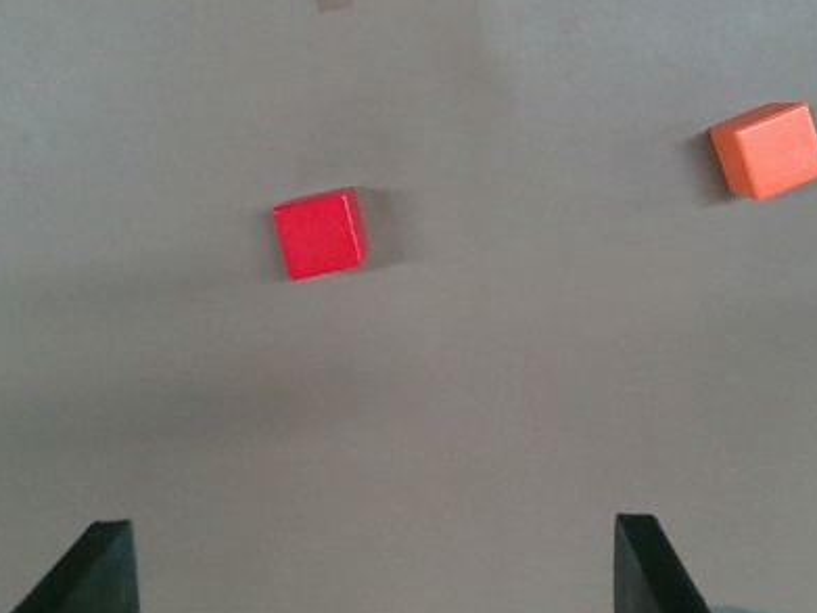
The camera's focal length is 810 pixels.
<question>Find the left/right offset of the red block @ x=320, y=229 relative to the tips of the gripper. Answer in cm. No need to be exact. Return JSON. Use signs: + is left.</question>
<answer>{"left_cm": 6}</answer>
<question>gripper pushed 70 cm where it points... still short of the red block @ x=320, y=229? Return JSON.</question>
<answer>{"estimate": false}</answer>
